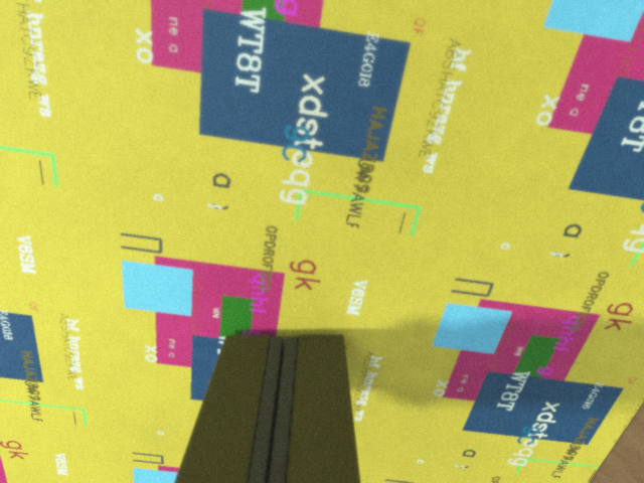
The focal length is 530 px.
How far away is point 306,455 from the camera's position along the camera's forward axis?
0.252 feet

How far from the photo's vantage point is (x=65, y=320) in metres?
0.102

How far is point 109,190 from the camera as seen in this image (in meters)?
0.087

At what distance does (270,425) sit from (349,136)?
46 mm

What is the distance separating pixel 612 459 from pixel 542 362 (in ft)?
0.188

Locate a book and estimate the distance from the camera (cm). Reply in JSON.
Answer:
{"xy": [320, 219], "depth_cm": 8.9}

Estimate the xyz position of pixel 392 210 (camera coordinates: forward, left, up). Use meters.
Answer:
(0.088, -0.012, 0.005)

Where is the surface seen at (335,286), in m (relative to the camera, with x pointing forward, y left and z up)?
(0.097, -0.002, -0.008)

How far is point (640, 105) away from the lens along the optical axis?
0.078 m

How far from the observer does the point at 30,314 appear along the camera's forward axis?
0.331ft

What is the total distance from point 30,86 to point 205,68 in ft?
0.086

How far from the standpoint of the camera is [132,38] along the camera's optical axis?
74 millimetres

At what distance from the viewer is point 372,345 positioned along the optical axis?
0.341 ft

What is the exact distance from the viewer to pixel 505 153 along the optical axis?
83 millimetres
